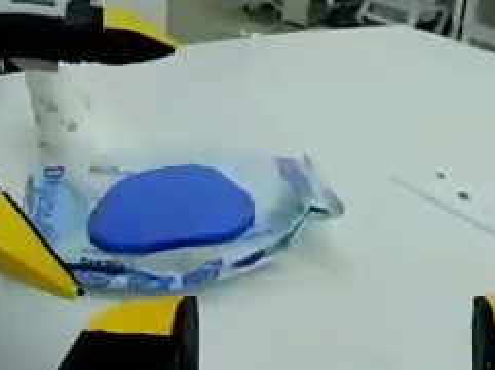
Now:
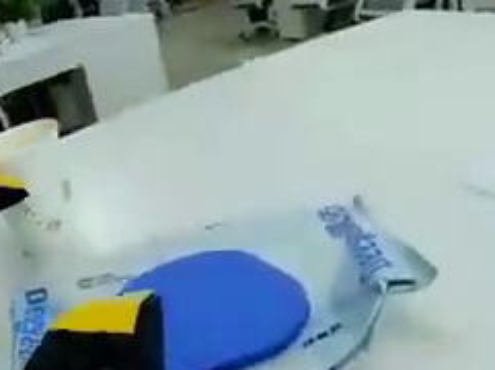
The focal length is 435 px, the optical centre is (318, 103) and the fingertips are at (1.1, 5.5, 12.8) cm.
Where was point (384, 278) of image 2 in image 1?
[308, 203]
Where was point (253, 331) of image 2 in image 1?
[212, 221]
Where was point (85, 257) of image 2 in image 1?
[96, 152]
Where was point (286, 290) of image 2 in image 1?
[240, 199]
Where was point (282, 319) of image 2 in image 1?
[233, 216]
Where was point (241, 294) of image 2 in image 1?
[209, 196]
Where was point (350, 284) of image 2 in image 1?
[285, 205]
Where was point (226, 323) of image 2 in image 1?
[195, 211]
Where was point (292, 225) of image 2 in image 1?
[256, 162]
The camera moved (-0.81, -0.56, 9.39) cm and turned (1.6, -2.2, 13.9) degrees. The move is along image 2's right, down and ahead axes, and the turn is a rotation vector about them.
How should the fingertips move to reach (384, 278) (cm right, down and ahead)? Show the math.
Same point in image 1: (308, 203)
Lens distortion: too large to triangulate
Depth ≈ 18.3 cm
Right of the camera ≈ 3.0 cm
Down from the camera ≈ 7.9 cm
Offset = (right, down, depth) - fingertips = (3.0, 7.9, 18.3) - (1.1, 5.5, 12.8) = (1.9, 2.4, 5.5) cm
Between the fingers? no
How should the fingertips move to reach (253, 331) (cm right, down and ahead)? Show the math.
Same point in image 1: (212, 221)
Lens distortion: too large to triangulate
Depth ≈ 17.1 cm
Right of the camera ≈ -2.9 cm
Down from the camera ≈ 10.1 cm
Offset = (right, down, depth) - fingertips = (-2.9, 10.1, 17.1) - (1.1, 5.5, 12.8) = (-4.0, 4.6, 4.3) cm
Between the fingers? no
